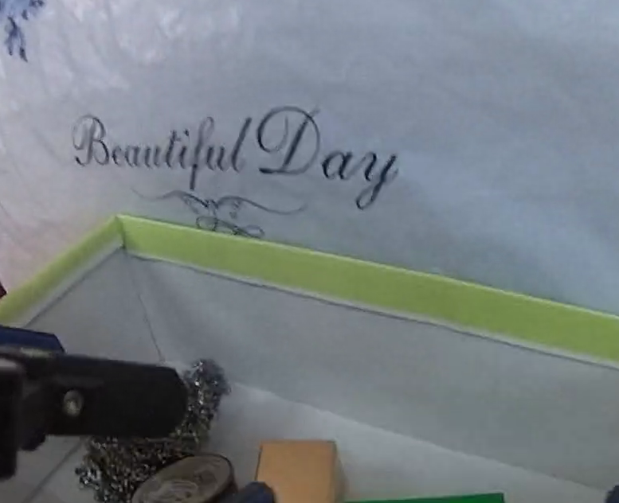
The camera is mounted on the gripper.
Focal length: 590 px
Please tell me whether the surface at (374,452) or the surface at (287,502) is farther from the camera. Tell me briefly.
The surface at (374,452) is deeper.
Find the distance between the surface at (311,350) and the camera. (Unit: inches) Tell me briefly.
It's 9.8 inches away.
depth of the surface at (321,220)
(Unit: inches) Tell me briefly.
It's roughly 8.6 inches from the lens.
